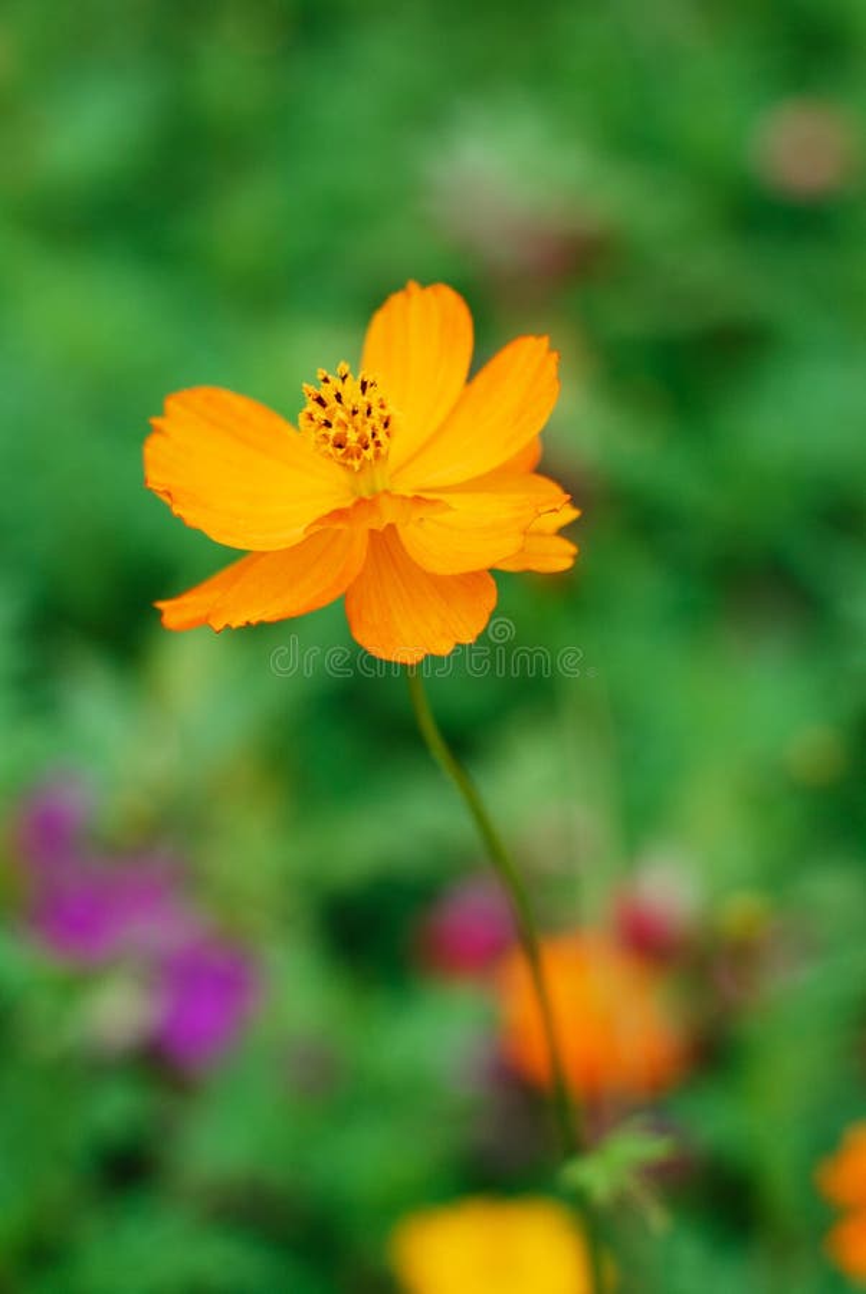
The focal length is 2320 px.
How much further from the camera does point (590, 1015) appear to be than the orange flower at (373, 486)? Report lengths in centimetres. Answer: around 9.9 centimetres
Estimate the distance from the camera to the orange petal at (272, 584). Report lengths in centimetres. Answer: around 28.3 centimetres
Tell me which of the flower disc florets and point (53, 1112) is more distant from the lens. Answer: point (53, 1112)
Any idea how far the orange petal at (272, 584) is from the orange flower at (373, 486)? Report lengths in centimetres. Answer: around 2.8 centimetres
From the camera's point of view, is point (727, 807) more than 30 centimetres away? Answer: yes
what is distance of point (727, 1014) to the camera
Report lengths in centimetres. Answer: around 39.4 centimetres
